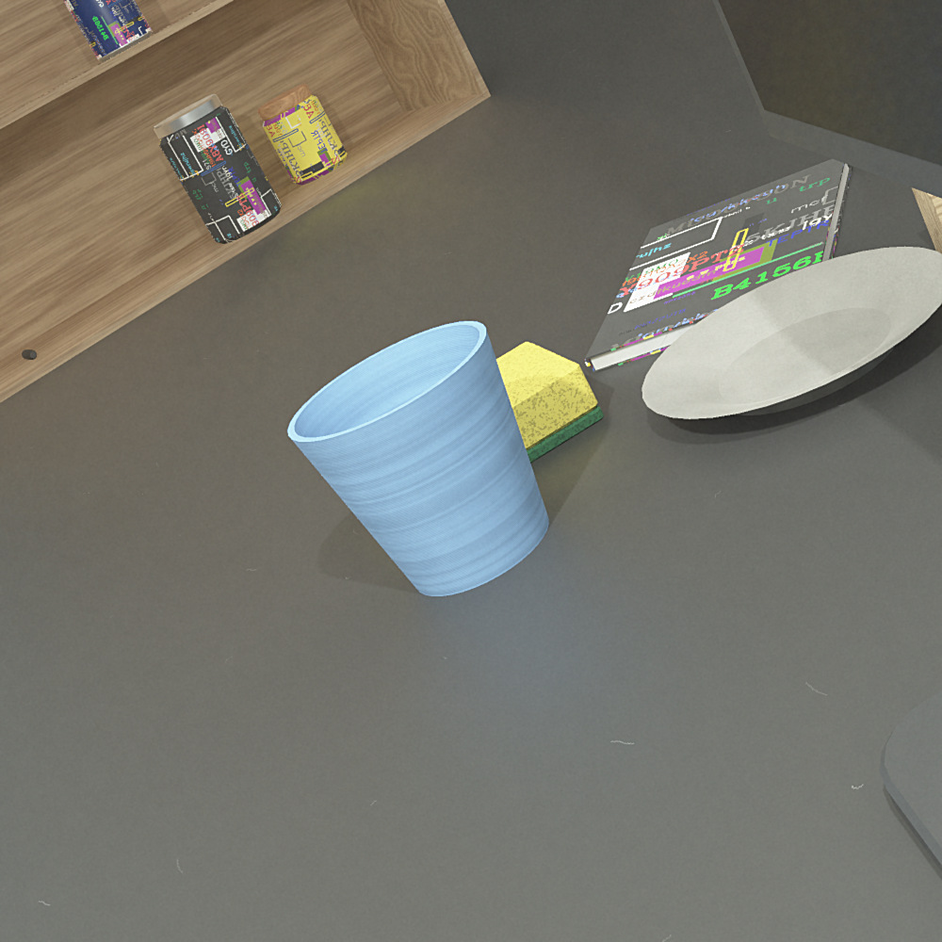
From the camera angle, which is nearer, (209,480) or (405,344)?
(405,344)

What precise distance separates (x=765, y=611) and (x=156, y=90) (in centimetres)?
146.9

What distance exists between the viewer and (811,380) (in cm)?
61.6

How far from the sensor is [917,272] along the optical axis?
25.06 inches

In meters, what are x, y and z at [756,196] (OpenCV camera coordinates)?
(0.165, -0.158, 0.859)

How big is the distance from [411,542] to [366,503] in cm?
2.4

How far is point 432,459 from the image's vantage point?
575 millimetres

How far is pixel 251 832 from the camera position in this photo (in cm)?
52.0

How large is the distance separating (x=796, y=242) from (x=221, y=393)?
1.634 ft

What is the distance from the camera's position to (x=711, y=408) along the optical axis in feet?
2.03

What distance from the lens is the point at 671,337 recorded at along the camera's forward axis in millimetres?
739

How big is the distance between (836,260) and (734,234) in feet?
0.45

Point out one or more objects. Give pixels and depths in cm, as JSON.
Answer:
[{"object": "cup", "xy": [430, 458], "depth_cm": 57.5}]

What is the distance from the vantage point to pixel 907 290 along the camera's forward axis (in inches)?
24.93

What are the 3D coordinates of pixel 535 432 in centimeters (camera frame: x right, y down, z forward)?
(3.0, -1.8, 69.1)

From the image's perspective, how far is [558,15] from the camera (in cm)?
212.3

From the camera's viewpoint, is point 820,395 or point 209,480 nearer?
point 820,395

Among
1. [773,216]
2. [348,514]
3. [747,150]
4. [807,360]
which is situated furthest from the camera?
[747,150]
